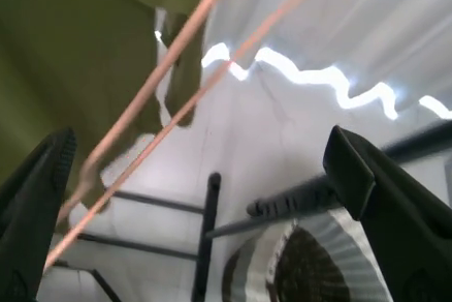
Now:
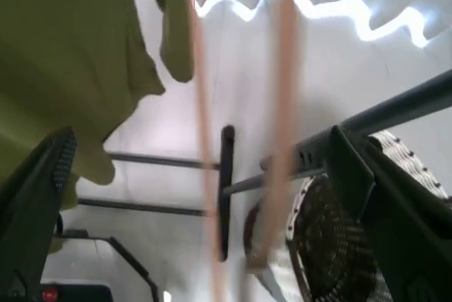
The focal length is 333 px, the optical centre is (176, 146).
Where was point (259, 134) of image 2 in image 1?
[243, 184]
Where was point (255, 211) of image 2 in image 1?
[235, 258]
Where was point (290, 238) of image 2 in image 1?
[271, 282]
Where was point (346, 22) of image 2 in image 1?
[327, 89]
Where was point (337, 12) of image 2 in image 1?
[320, 80]
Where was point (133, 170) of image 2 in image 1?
[121, 206]
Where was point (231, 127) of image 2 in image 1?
[218, 174]
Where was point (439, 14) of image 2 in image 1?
[408, 91]
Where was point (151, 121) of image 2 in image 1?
[142, 161]
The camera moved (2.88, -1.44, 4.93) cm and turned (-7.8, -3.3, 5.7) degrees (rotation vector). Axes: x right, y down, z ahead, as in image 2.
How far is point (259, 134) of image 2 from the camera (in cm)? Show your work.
In image 1: (243, 184)
Lens distortion: small
With the camera's turn undone = (243, 184) rotated by (7.8, 3.3, -5.7) degrees = (264, 131)
Parallax in x = 264 - 259 = 5 px, too small to triangulate
Depth by eye ≈ 106.9 cm
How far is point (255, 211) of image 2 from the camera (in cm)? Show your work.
In image 1: (235, 258)
Lens distortion: small
With the camera's turn undone = (235, 258) rotated by (7.8, 3.3, -5.7) degrees = (261, 203)
Parallax in y = 203 - 211 = -8 px, too small to triangulate
Depth by eye ≈ 91.5 cm
